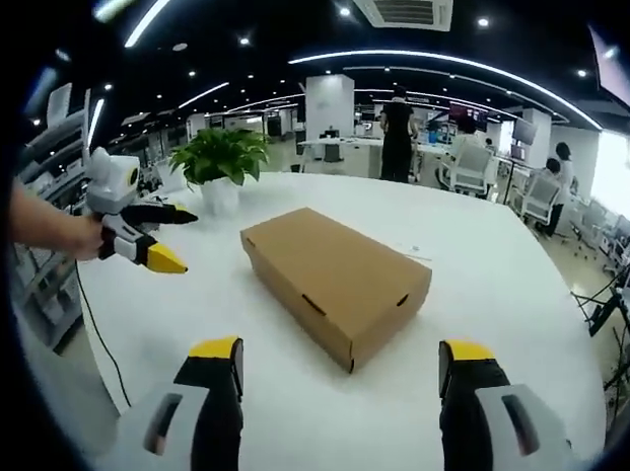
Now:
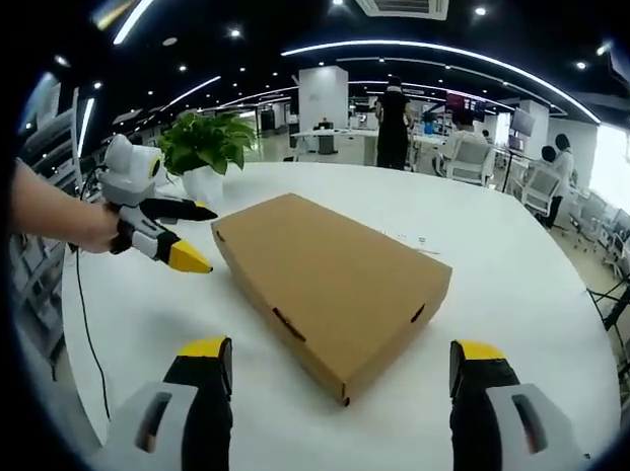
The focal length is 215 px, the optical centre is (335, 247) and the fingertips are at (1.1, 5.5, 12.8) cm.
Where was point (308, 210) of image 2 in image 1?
[323, 224]
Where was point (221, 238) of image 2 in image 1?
[252, 244]
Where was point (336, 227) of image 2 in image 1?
[345, 238]
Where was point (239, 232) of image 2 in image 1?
[268, 240]
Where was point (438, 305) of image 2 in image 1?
[423, 298]
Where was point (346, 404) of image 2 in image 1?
[350, 369]
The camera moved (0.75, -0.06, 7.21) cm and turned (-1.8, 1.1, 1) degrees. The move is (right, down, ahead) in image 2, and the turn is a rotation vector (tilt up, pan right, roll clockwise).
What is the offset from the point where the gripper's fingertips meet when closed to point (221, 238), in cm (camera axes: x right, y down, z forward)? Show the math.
In image 1: (252, 244)
Lens distortion: too large to triangulate
Depth by eye ~ 24.9 cm
Right of the camera ~ -14.7 cm
Down from the camera ~ -1.1 cm
From the fingertips = (right, down, depth) - fingertips = (-14.7, -1.1, 24.9) - (1.1, 5.5, 12.8) = (-15.8, -6.6, 12.1) cm
Between the fingers? no
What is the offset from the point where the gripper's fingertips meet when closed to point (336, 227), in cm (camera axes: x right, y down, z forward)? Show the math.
In image 1: (345, 238)
Lens distortion: small
Corrected for the turn = (345, 238) rotated by (1.8, -1.1, -1) degrees = (341, 231)
Shift in x = 341 - 336 = 5 px, too small to triangulate
Depth by eye ~ 25.5 cm
Right of the camera = (x - centre x) * depth / focal length = (336 - 335) * 25.5 / 215 = 0.1 cm
Down from the camera = (y - centre y) * depth / focal length = (227 - 247) * 25.5 / 215 = -2.4 cm
From the fingertips = (right, down, depth) - fingertips = (0.1, -2.4, 25.5) - (1.1, 5.5, 12.8) = (-1.0, -7.9, 12.7) cm
Between the fingers? no
